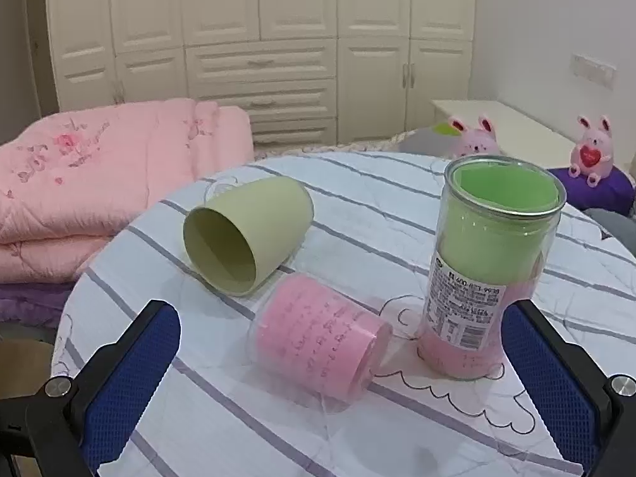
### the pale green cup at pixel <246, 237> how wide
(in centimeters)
7.5 centimeters

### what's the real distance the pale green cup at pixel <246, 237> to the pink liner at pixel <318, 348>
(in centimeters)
10.3 centimeters

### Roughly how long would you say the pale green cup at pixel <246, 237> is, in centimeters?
11.9 centimeters

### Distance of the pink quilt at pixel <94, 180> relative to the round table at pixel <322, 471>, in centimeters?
87.9 centimeters

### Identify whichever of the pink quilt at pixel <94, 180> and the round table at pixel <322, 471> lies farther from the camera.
the pink quilt

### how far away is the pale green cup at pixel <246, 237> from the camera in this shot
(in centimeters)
26.8 centimeters

